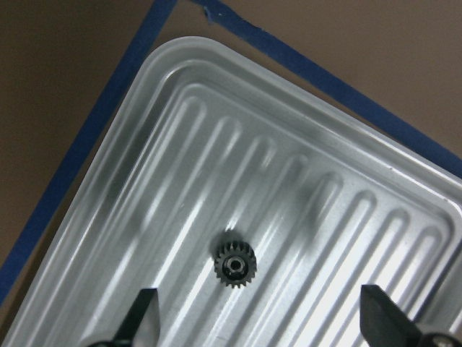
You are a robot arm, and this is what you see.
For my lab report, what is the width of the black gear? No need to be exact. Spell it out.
two centimetres
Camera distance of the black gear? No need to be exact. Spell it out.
seventeen centimetres
